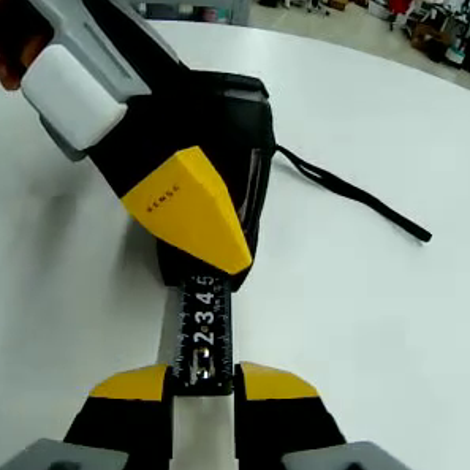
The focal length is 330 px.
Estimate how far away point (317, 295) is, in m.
0.17
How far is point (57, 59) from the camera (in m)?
0.09
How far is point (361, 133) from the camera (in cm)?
29.0
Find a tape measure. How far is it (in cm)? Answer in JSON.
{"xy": [204, 361], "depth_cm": 11.6}
